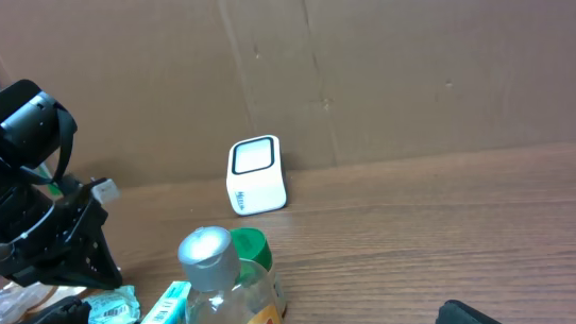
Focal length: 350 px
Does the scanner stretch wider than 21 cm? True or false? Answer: False.
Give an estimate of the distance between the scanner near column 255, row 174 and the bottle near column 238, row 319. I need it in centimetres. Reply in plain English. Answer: 35.4 cm or so.
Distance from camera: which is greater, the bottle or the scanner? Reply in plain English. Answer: The scanner sits farther back.
